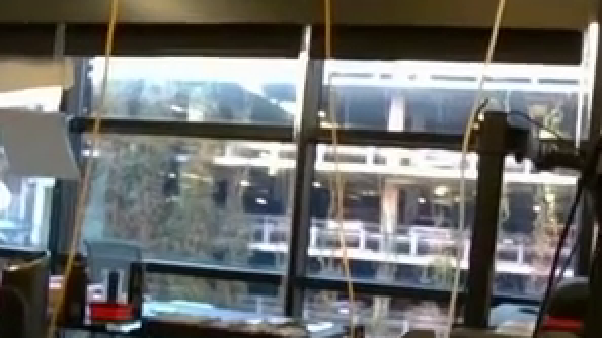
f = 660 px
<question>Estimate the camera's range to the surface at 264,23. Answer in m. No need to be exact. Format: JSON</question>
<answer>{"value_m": 3.6}</answer>
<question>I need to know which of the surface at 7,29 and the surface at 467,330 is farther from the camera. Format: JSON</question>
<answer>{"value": "surface at 7,29"}</answer>
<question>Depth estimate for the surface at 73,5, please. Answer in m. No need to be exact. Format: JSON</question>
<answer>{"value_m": 4.0}</answer>
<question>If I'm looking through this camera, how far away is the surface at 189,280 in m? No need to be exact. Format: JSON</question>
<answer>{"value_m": 3.7}</answer>
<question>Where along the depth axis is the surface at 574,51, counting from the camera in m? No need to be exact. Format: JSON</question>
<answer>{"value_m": 3.0}</answer>
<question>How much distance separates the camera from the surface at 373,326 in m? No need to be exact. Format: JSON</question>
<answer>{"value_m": 3.3}</answer>
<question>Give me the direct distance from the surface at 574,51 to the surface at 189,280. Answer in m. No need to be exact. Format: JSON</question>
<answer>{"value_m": 2.3}</answer>
